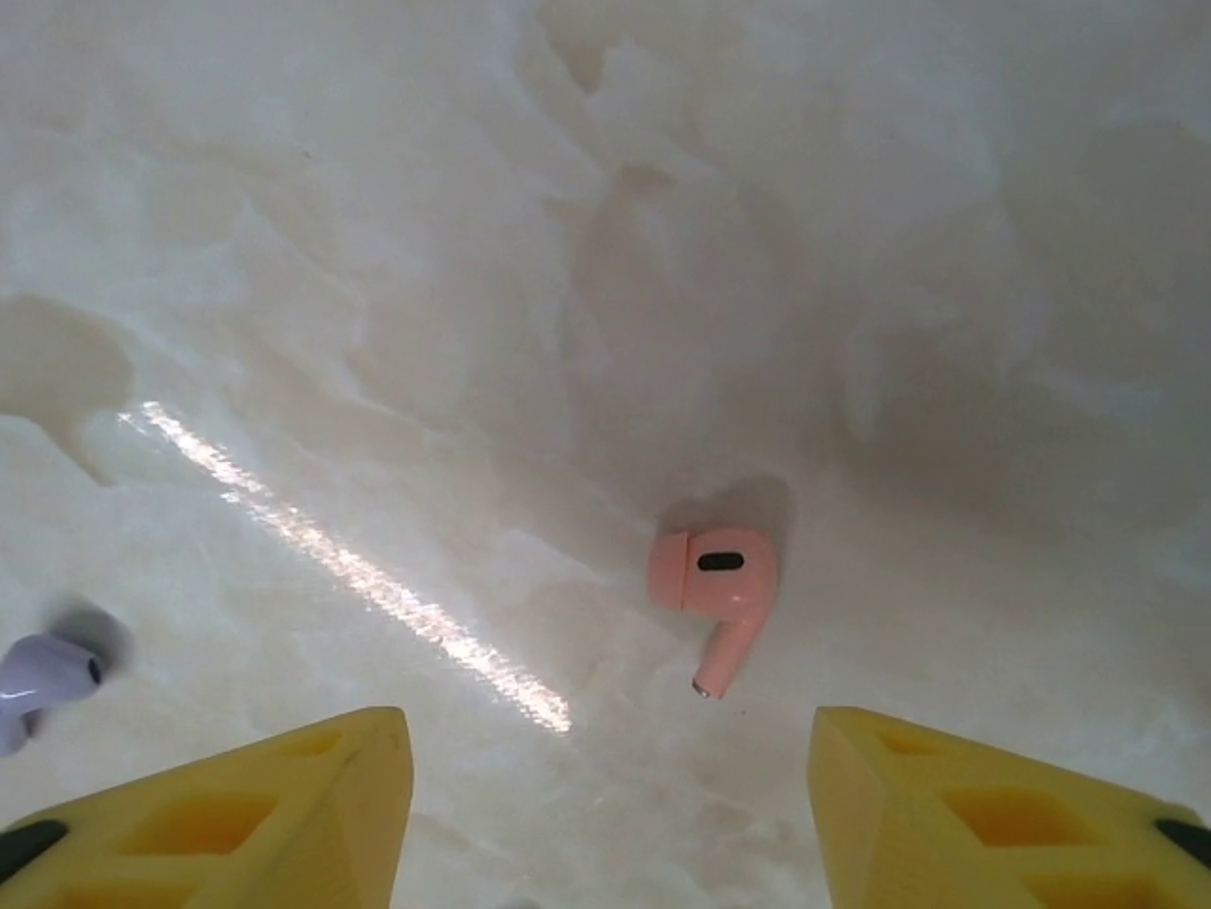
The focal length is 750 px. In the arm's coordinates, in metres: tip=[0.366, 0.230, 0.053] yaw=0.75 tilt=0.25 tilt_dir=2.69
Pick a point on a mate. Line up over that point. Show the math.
Mate: pixel (718, 589)
Spot straight below the gripper: (630, 610)
Gap right in the image ~ 0.015 m
Gap up in the image ~ 0.010 m
Image right, in the arm's axes = (cos(yaw), sin(yaw)) = (cos(0.75), sin(0.75)) = (0.732, 0.682)
Image up, in the arm's axes = (-sin(yaw), cos(yaw)) = (-0.682, 0.732)
Move = gap right * image right + gap up * image up = 0.015 * (0.732, 0.682) + 0.010 * (-0.682, 0.732) = (0.004, 0.018) m
Goal = tip + move = (0.366, 0.230) + (0.004, 0.018) = (0.370, 0.248) m
Length of the move = sqrt(0.004**2 + 0.018**2) = 0.018 m
Lined up before moving (within 0.02 m)? 0.018 < 0.02, so yes
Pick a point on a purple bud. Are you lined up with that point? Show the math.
Purple bud: pixel (42, 671)
Spot straight below the gripper: (630, 610)
Gap right in the image ~ -0.109 m
Gap up in the image ~ -0.013 m
Image right, in the arm's axes = (cos(yaw), sin(yaw)) = (cos(0.75), sin(0.75)) = (0.732, 0.682)
Image up, in the arm's axes = (-sin(yaw), cos(yaw)) = (-0.682, 0.732)
Move = gap right * image right + gap up * image up = -0.109 * (0.732, 0.682) + (-0.013) * (-0.682, 0.732) = (-0.071, -0.084) m
Goal = tip + move = (0.366, 0.230) + (-0.071, -0.084) = (0.295, 0.146) m
Length of the move = sqrt((-0.071)**2 + (-0.084)**2) = 0.110 m
Lined up (within 0.02 m)? 0.110 >= 0.02, so no
